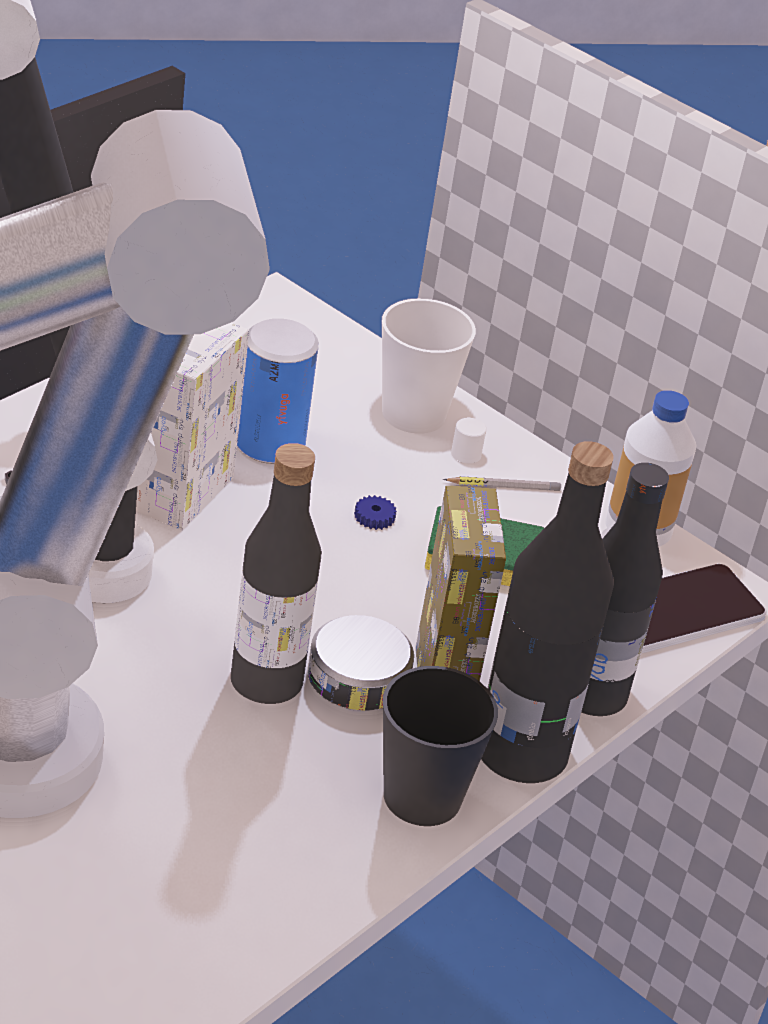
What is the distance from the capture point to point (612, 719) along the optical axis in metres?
1.75

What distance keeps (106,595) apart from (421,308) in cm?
44.7

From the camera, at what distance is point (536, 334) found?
2.37 metres

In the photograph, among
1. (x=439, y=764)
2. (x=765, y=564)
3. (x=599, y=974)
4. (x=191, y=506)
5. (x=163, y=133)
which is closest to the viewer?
(x=163, y=133)

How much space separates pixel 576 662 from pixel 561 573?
84 mm

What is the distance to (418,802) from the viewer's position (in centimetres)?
161.4

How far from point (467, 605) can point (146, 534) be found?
31.3 cm

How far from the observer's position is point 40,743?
5.192ft

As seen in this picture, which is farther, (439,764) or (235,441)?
(235,441)

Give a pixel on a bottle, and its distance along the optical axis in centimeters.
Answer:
(278,586), 163.8 centimeters

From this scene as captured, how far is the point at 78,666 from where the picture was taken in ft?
4.96

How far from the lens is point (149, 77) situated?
2.18m

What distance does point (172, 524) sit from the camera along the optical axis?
6.136ft

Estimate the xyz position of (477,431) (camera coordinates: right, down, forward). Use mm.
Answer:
(87, -75, 1983)

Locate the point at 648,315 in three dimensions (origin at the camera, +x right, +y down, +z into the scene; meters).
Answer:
(0.279, -0.207, 2.244)

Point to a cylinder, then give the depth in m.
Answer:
(468, 440), 1.981 m

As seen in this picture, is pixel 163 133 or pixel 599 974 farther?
pixel 599 974

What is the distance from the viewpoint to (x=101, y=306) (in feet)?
4.39

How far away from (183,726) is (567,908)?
1.18 meters
